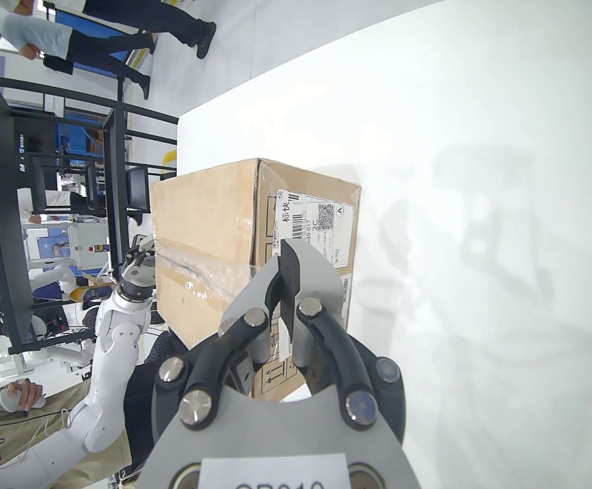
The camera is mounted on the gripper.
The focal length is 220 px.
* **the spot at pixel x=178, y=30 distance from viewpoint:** 123.2 centimetres
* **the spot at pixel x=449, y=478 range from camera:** 23.7 centimetres
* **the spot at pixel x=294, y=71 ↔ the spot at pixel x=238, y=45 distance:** 120.8 centimetres
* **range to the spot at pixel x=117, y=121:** 64.7 centimetres
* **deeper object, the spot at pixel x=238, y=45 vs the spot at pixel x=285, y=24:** The spot at pixel x=238, y=45
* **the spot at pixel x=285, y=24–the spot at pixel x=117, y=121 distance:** 86.9 centimetres
